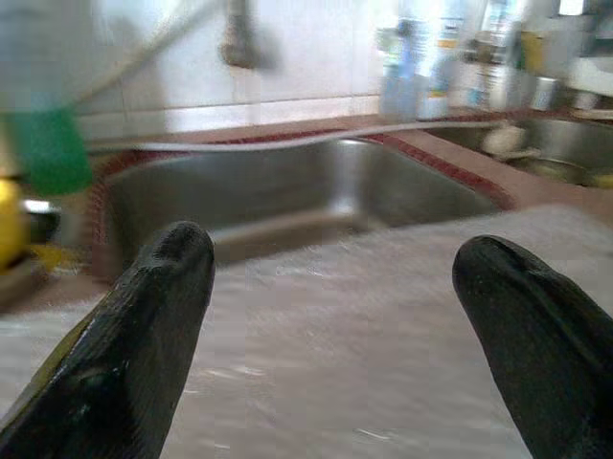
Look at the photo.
* **point (404, 191) or point (129, 201) farther away:** Point (404, 191)
* **point (148, 292) vs point (382, 245) nearer camera:** Point (148, 292)
* **depth reading for point (7, 109):** 35.2 centimeters
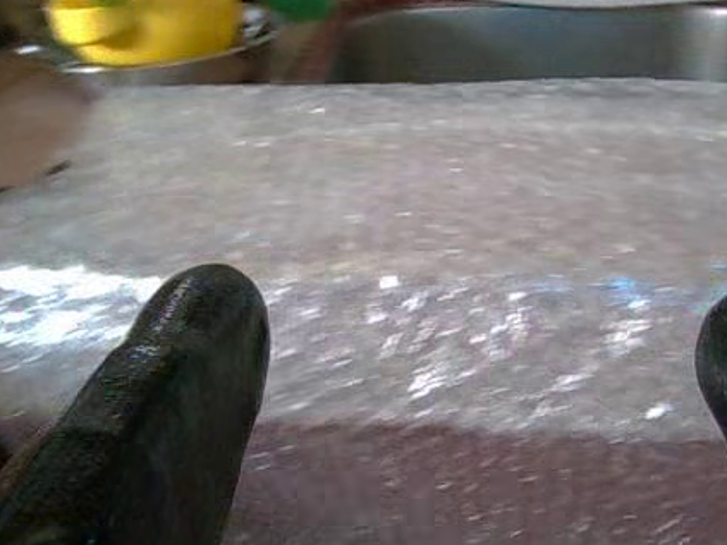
* **point (83, 165) or point (628, 179) farther away:** Point (83, 165)
* **point (336, 406) vs point (229, 480) nearer camera:** Point (229, 480)
* **depth reading for point (617, 208):** 25.1 centimeters
